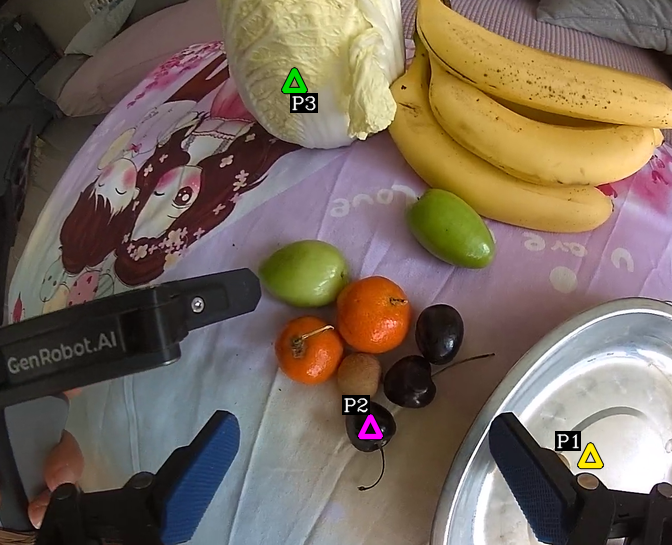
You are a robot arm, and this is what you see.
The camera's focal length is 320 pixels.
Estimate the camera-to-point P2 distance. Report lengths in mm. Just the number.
144

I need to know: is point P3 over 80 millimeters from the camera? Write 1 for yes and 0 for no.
1

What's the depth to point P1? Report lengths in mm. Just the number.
120

